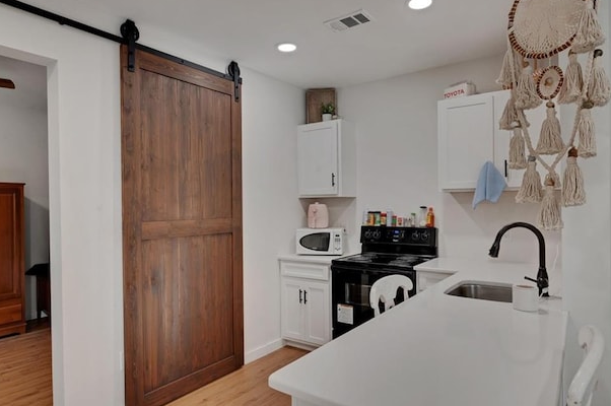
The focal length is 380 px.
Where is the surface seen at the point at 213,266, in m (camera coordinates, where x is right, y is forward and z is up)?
(-0.71, 2.98, -0.49)

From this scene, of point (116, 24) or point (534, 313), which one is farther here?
point (116, 24)

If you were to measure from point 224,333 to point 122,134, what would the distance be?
66.5 inches

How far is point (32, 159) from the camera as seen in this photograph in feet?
15.2

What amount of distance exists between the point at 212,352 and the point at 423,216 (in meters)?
2.09

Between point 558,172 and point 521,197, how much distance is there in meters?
1.22

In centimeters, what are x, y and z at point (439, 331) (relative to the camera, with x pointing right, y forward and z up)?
(47, 135, -45)

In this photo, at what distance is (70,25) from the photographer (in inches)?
84.6

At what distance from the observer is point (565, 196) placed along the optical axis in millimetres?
1193

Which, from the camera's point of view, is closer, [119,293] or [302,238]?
[119,293]

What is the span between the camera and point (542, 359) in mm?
1114

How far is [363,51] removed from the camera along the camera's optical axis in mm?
2947

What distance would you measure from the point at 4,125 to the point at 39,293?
199cm

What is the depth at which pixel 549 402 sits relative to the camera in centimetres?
88

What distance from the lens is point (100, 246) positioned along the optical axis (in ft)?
7.55

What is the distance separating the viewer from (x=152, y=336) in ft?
8.36

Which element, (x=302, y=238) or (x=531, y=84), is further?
(x=302, y=238)

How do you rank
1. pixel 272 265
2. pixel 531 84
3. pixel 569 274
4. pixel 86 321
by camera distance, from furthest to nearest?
pixel 272 265 → pixel 86 321 → pixel 569 274 → pixel 531 84

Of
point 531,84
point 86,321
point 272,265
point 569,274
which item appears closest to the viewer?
point 531,84

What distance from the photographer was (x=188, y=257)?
9.16 ft

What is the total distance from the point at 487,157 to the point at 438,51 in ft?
2.95

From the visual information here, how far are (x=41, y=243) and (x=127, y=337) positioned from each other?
10.6ft

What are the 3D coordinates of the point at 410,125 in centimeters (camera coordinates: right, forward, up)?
(96, 351, 71)
